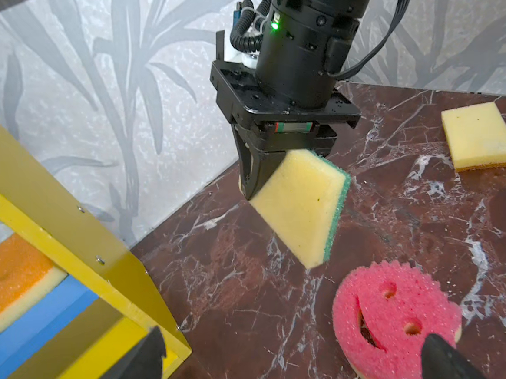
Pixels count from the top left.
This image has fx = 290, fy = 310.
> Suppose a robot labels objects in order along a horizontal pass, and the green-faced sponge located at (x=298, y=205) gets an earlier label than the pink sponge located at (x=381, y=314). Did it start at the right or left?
left
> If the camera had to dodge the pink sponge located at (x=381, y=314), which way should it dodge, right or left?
left
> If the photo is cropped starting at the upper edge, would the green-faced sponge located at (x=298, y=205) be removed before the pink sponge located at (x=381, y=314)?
yes
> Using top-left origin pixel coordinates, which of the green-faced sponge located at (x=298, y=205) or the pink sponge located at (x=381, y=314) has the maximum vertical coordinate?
the pink sponge
